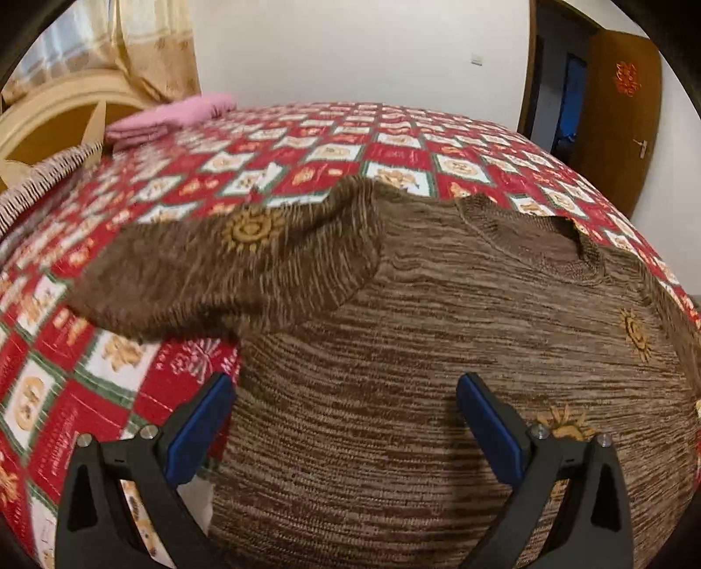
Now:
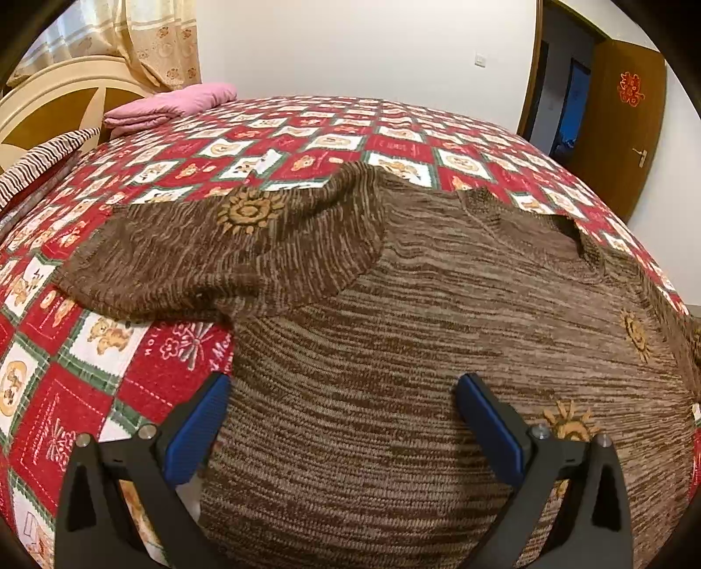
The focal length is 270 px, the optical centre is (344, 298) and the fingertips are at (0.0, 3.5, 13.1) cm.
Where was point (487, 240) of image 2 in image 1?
[484, 248]
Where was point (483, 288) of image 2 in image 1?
[479, 296]
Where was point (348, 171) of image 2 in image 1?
[346, 185]
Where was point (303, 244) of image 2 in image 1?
[304, 261]
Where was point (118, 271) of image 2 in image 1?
[128, 290]
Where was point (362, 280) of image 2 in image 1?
[360, 295]
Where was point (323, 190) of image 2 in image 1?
[322, 206]
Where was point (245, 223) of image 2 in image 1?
[248, 241]
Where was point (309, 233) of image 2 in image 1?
[309, 250]
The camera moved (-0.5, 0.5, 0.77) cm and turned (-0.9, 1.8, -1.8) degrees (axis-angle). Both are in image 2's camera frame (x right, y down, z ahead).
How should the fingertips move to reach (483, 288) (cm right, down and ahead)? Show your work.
In image 1: (479, 296)
Lens distortion: too large to triangulate
Depth by eye ≈ 14.1 cm
Right of the camera ≈ 8.0 cm
Down from the camera ≈ -0.6 cm
Offset = (right, down, depth) - fingertips = (8.0, -0.6, 14.1) - (0.0, 3.5, 13.1) = (8.0, -4.1, 1.0) cm
Is that point where the fingertips would close? no
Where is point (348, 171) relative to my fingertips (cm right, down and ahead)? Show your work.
In image 1: (346, 185)
Lens distortion: small
With the camera's turn undone = (346, 185) rotated by (0.9, -1.8, 1.8) degrees = (341, 180)
Shift in y = 180 - 171 = 9 px, too small to triangulate
Depth by eye ≈ 20.2 cm
Right of the camera ≈ 0.3 cm
Down from the camera ≈ -10.3 cm
Offset = (right, down, depth) - fingertips = (0.3, -10.3, 20.2) - (0.0, 3.5, 13.1) = (0.3, -13.8, 7.1) cm
Is that point where the fingertips would close? no
